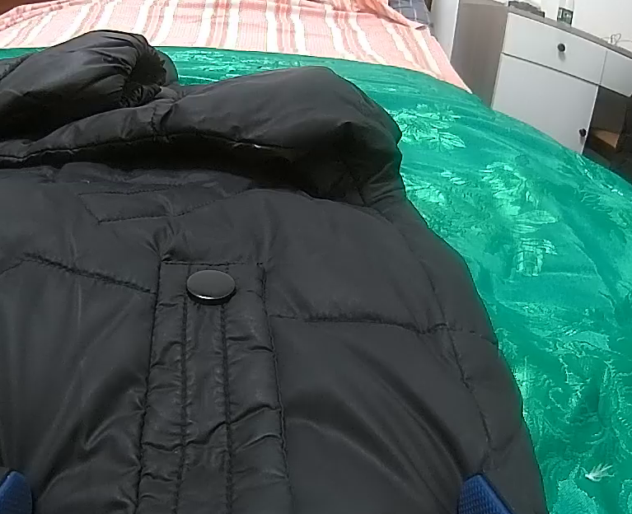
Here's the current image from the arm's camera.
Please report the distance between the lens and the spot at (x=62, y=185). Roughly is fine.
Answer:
Around 21 cm.
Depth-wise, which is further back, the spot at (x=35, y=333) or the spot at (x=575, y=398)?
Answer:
The spot at (x=575, y=398) is further.
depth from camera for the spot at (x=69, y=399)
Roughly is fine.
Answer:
It's about 12 cm away.
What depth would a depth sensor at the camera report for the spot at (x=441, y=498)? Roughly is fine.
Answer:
Around 11 cm.
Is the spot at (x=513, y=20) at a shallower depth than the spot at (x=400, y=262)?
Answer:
no
